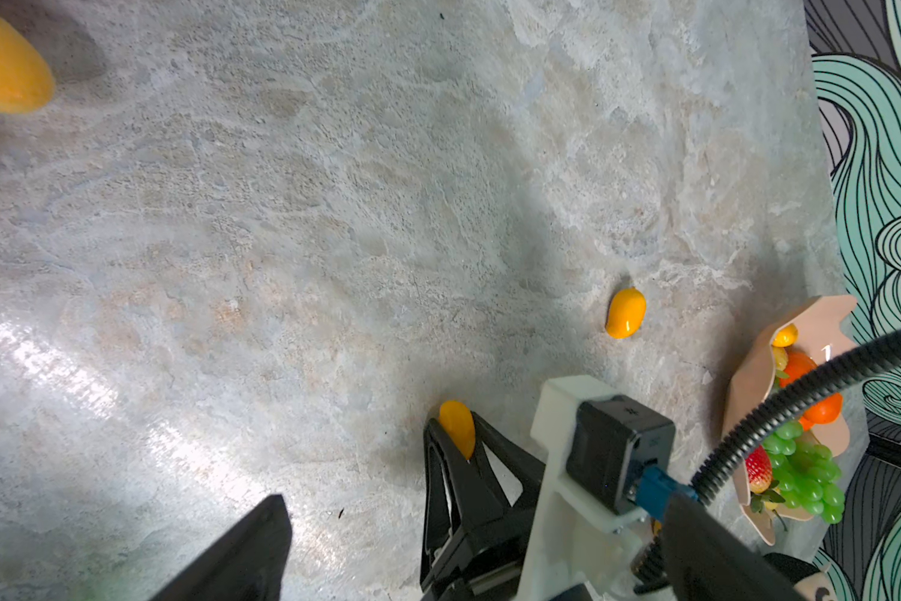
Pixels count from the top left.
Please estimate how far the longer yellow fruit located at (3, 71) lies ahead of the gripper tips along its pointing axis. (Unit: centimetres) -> Approx. 8 cm.
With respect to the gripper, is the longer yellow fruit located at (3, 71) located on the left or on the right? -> My answer: left.
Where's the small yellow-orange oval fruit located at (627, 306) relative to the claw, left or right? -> Pretty sure it's right.
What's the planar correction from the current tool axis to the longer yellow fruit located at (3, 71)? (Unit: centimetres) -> Move the gripper 15 cm left and 9 cm up.
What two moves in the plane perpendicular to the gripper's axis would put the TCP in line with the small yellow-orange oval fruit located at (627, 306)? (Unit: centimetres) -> Shift 12 cm right and 7 cm down.
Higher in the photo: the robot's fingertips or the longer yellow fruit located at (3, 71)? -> In the photo, the longer yellow fruit located at (3, 71) appears higher than the robot's fingertips.
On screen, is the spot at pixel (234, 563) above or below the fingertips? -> In the frame, the spot at pixel (234, 563) is below the fingertips.
